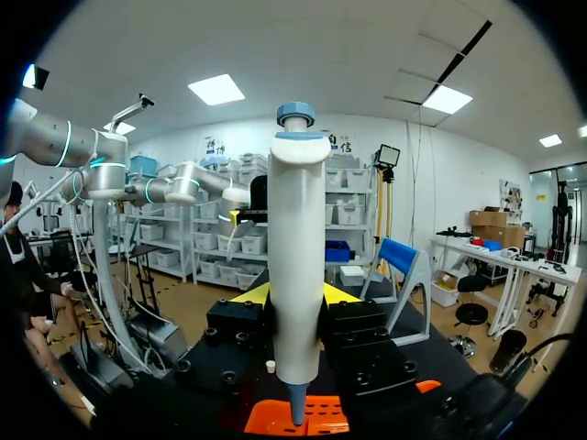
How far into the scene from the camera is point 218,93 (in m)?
2.02

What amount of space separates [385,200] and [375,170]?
65.0 cm

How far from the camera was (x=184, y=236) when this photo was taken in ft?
9.08

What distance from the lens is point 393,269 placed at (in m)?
0.66

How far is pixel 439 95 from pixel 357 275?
2.48 metres

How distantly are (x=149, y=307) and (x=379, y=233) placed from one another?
226.5 cm

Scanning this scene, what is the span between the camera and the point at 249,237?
2.33 metres

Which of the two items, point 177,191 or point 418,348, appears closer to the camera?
point 418,348

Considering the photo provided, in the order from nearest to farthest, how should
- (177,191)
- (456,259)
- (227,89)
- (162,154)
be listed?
(177,191)
(227,89)
(456,259)
(162,154)

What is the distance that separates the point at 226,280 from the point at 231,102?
2502 millimetres

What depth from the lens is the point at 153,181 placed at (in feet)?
2.34

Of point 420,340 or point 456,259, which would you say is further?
point 456,259

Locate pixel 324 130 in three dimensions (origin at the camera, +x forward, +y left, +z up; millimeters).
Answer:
(2712, -404, 1262)

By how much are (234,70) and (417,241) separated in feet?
11.20

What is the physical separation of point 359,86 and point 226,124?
87.42 inches

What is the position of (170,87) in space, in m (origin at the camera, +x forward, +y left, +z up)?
(1.681, 1.640, 1.634)

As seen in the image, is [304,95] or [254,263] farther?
[254,263]

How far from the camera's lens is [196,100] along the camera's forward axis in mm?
2154

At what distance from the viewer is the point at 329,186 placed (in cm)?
222.6

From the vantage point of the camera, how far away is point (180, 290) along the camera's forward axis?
84.45 inches

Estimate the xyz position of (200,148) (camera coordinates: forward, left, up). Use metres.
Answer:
(2.950, 1.700, 1.161)

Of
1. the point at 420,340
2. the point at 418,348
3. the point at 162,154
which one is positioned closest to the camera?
the point at 418,348

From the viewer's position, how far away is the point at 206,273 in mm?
2469
